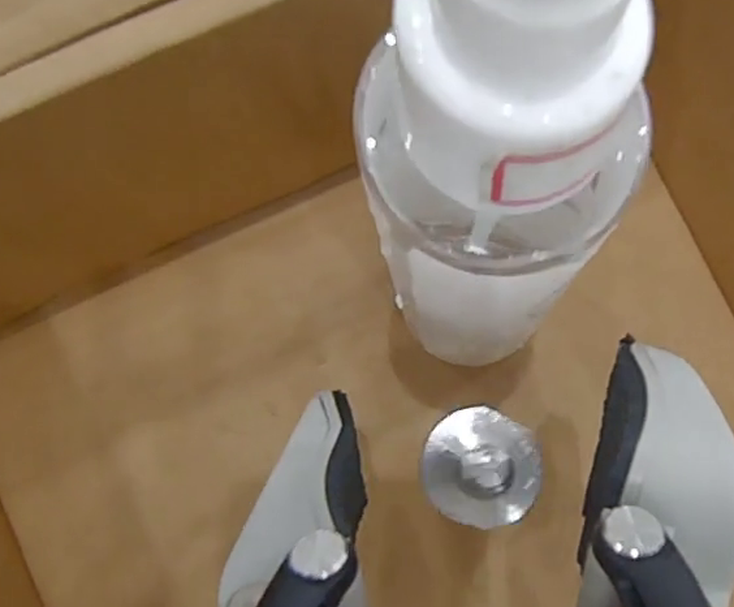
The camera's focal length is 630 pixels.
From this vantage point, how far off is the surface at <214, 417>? 0.177 metres
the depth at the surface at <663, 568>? 0.073 metres
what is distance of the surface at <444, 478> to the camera 0.159 metres
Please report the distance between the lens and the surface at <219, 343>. 0.182 metres
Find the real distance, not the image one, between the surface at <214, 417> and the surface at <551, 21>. 0.146 metres
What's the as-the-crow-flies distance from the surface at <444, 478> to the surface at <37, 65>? 0.120 metres
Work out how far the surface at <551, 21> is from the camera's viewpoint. 0.053 metres
